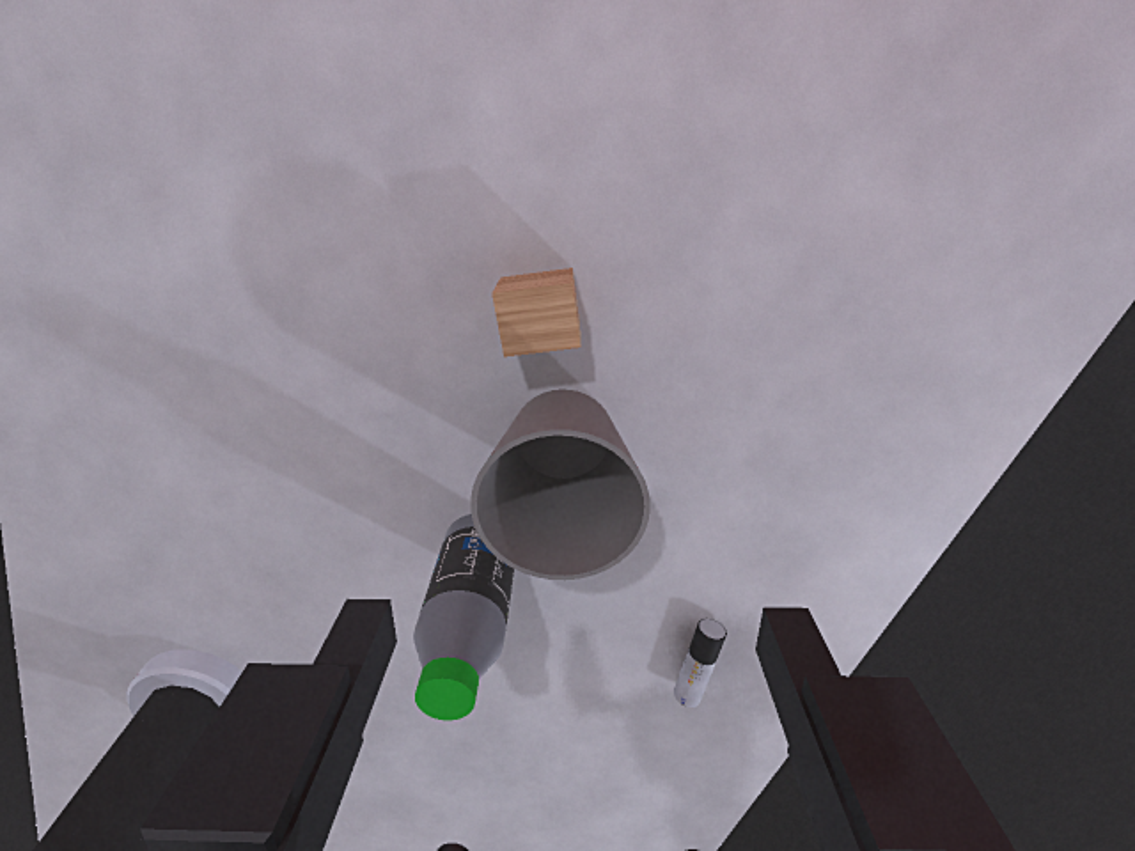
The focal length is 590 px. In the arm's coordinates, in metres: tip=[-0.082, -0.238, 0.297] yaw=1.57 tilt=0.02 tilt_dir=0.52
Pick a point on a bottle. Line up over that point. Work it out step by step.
Bottle: at (460, 623)
Spot straight below the gripper: (575, 349)
Gap right in the picture ≈ -0.060 m
Gap up in the picture ≈ -0.119 m
Picture right, in the arm's axes = (cos(yaw), sin(yaw)) = (cos(1.57), sin(1.57)) = (0.001, 1.000)
Picture up, in the arm's axes = (-sin(yaw), cos(yaw)) = (-1.000, 0.001)
Move = gap right × picture right + gap up × picture up = -0.060 × (0.001, 1.000) + (-0.119) × (-1.000, 0.001) = (0.119, -0.060) m
New position = tip + move = (-0.082, -0.238) + (0.119, -0.060) = (0.037, -0.298) m
Length of the move = √(0.119² + (-0.060)²) = 0.133 m
Lined up to begin with (within 0.02 m)? 0.133 ≥ 0.02, so no
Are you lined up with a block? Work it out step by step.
Block: at (538, 312)
Spot straight below the gripper: (575, 349)
Gap right in the picture ≈ -0.019 m
Gap up in the picture ≈ 0.032 m
Picture right, in the arm's axes = (cos(yaw), sin(yaw)) = (cos(1.57), sin(1.57)) = (0.001, 1.000)
Picture up, in the arm's axes = (-sin(yaw), cos(yaw)) = (-1.000, 0.001)
Move = gap right × picture right + gap up × picture up = -0.019 × (0.001, 1.000) + 0.032 × (-1.000, 0.001) = (-0.032, -0.019) m
New position = tip + move = (-0.082, -0.238) + (-0.032, -0.019) = (-0.114, -0.257) m
Length of the move = √((-0.032)² + (-0.019)²) = 0.037 m
Lined up (within 0.02 m)? 0.037 ≥ 0.02, so no
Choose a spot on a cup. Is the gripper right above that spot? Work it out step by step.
Cup: at (561, 491)
Spot straight below the gripper: (575, 349)
Gap right in the picture ≈ -0.009 m
Gap up in the picture ≈ -0.087 m
Picture right, in the arm's axes = (cos(yaw), sin(yaw)) = (cos(1.57), sin(1.57)) = (0.001, 1.000)
Picture up, in the arm's axes = (-sin(yaw), cos(yaw)) = (-1.000, 0.001)
Move = gap right × picture right + gap up × picture up = -0.009 × (0.001, 1.000) + (-0.087) × (-1.000, 0.001) = (0.087, -0.009) m
New position = tip + move = (-0.082, -0.238) + (0.087, -0.009) = (0.005, -0.247) m
Length of the move = √(0.087² + (-0.009)²) = 0.087 m
Lined up (within 0.02 m)? 0.087 ≥ 0.02, so no
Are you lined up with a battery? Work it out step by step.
Battery: at (699, 662)
Spot straight below the gripper: (575, 349)
Gap right in the picture ≈ 0.090 m
Gap up in the picture ≈ -0.228 m
Picture right, in the arm's axes = (cos(yaw), sin(yaw)) = (cos(1.57), sin(1.57)) = (0.001, 1.000)
Picture up, in the arm's axes = (-sin(yaw), cos(yaw)) = (-1.000, 0.001)
Move = gap right × picture right + gap up × picture up = 0.090 × (0.001, 1.000) + (-0.228) × (-1.000, 0.001) = (0.228, 0.090) m
New position = tip + move = (-0.082, -0.238) + (0.228, 0.090) = (0.146, -0.148) m
Length of the move = √(0.228² + 0.090²) = 0.245 m
Lined up (within 0.02 m)? 0.245 ≥ 0.02, so no
